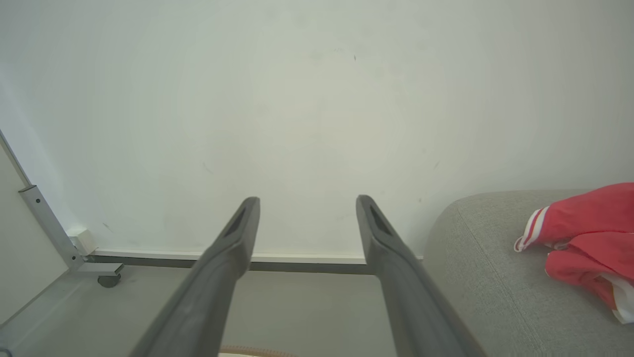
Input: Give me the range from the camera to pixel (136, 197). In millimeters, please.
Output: 713 millimeters from the camera.
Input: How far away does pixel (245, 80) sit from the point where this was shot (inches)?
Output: It's about 20.5 inches away.
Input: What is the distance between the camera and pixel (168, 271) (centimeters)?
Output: It's roughly 80.5 centimeters from the lens.
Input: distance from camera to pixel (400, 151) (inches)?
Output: It's 21.1 inches away.
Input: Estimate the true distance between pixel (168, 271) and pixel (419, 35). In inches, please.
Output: Around 37.3 inches, point to point.
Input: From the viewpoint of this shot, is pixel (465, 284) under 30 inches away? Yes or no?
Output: yes
